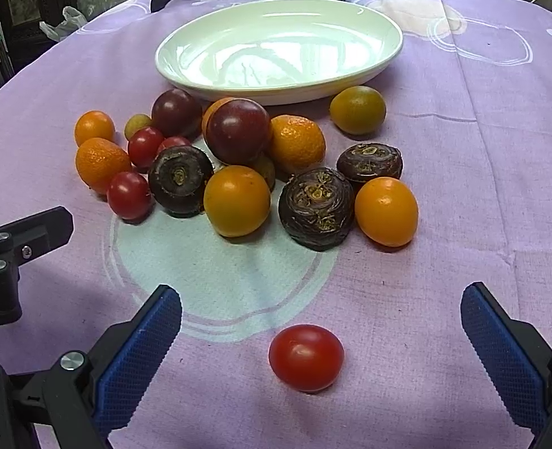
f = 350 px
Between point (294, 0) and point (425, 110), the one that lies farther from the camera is point (294, 0).
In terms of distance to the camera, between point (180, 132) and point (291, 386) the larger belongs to point (180, 132).
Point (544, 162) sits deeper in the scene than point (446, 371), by 72mm.
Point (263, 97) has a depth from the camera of 247mm.
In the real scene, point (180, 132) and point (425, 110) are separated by 204mm, point to point.
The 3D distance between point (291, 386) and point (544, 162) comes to 248mm.
